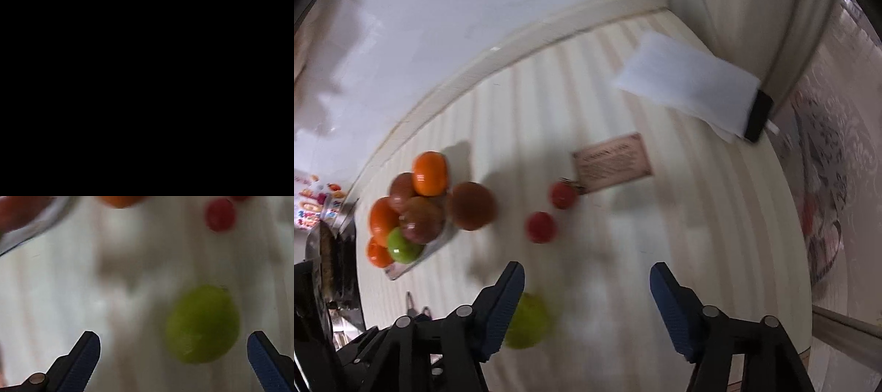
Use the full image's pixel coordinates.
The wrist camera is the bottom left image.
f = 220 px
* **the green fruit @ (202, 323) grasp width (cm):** 5.8
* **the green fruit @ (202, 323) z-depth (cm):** 14.3
